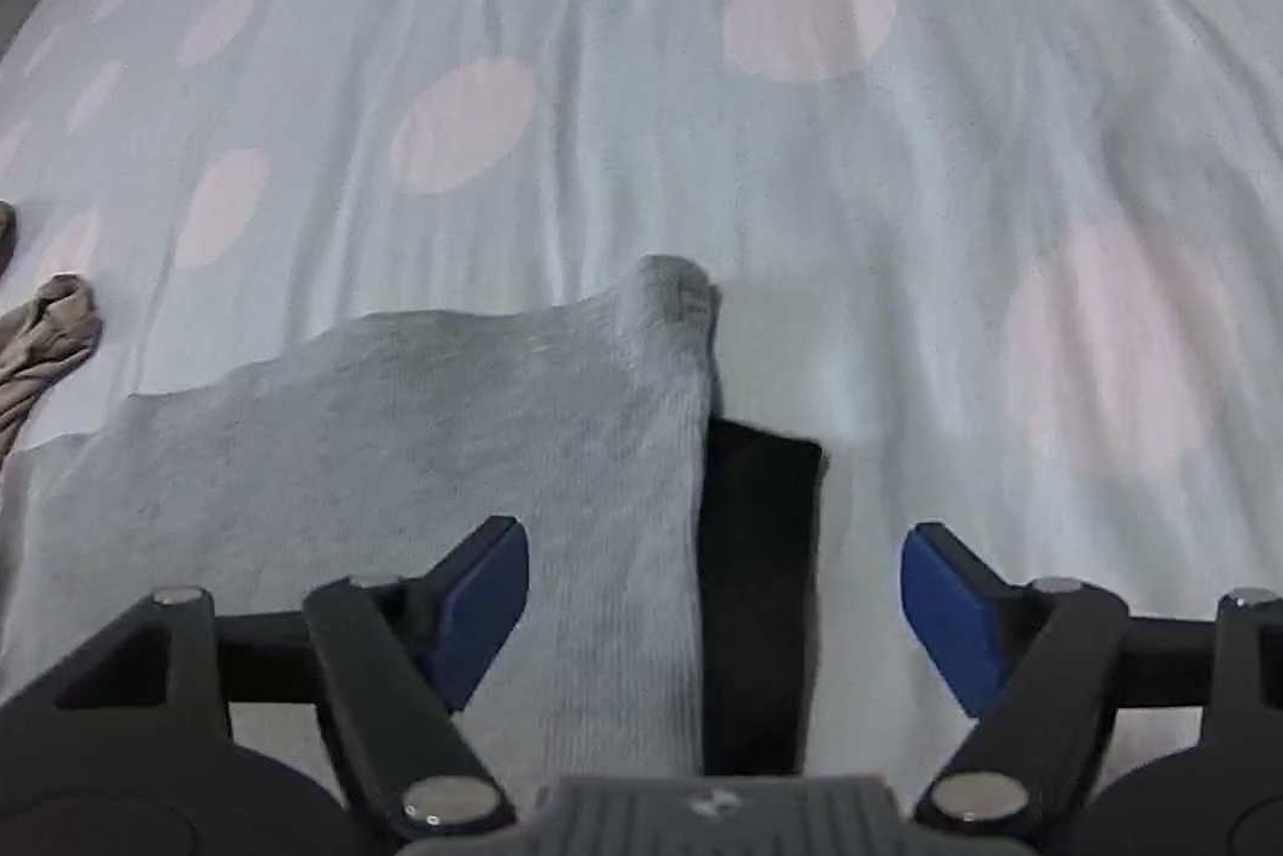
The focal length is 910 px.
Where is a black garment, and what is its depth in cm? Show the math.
Location: (764, 483)
Edges: (701, 597), (813, 603)
Apparent size = sqrt((813 - 701)^2 + (603 - 597)^2) = 112 px
True size ≈ 2.9 cm
Depth = focal length * true size / apparent size = 910 * 2.9 / 112 = 23.6 cm
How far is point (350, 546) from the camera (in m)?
0.27
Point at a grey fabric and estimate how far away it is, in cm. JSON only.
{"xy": [363, 451], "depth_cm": 28.5}
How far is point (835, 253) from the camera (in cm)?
26.8
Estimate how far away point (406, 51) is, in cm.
40.2
